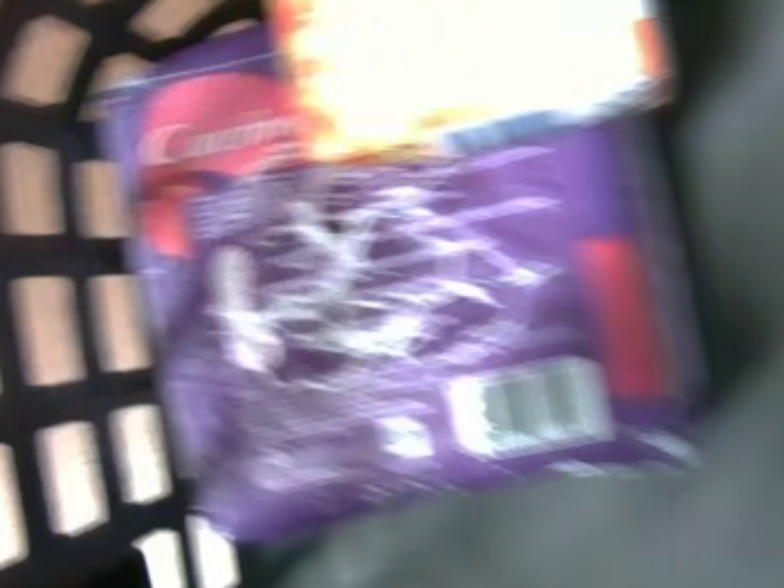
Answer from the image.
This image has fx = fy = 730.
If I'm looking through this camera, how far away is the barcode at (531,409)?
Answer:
172 mm, roughly.
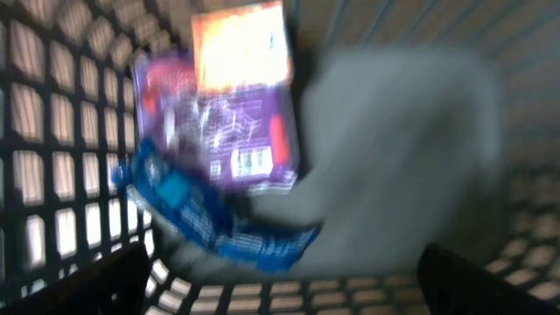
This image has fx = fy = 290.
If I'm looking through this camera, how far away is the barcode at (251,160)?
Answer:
242 mm, roughly.
